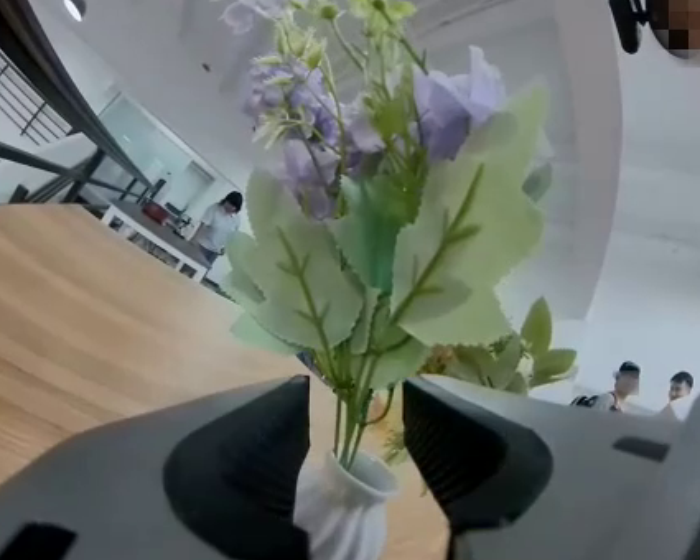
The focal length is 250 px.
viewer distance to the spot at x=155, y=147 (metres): 4.167
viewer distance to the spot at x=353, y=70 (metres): 2.301
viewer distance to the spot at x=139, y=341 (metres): 0.279
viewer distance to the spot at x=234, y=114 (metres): 4.113
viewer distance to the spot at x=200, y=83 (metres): 3.527
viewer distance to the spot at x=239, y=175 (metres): 4.904
